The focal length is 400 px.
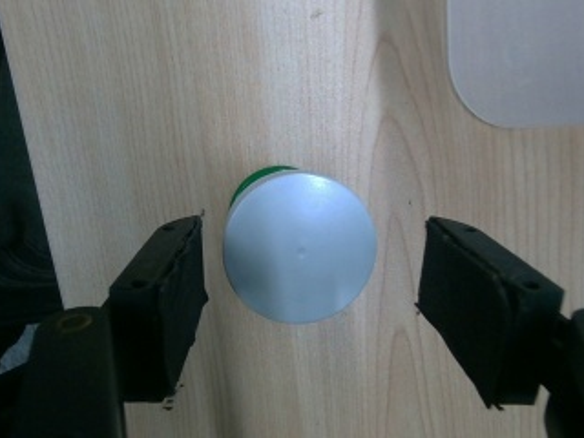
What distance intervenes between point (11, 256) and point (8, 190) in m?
0.051

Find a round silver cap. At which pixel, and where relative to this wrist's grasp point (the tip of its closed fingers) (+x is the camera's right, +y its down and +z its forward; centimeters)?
(300, 249), offset (-0.3, 0.1, -1.2)

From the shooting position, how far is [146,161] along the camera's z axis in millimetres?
145

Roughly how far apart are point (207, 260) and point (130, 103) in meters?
0.065

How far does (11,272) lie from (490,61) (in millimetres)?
292

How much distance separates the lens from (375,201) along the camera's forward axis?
0.159 metres

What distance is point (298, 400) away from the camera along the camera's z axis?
16.9cm

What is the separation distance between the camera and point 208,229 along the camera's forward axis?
0.500ft

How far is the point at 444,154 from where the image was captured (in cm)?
15.9

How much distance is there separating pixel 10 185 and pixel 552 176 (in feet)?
0.882

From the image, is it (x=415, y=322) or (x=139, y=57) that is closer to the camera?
(x=139, y=57)

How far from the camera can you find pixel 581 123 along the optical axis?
0.164m

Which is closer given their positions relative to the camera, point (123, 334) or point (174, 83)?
point (123, 334)

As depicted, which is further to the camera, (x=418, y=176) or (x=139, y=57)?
(x=418, y=176)

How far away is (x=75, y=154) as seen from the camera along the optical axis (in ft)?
0.465

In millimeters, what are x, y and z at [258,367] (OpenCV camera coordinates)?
(-14, 62, 164)

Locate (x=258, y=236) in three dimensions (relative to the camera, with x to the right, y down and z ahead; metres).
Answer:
(-0.008, 0.004, 0.099)

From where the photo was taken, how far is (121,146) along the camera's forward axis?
5.64 inches
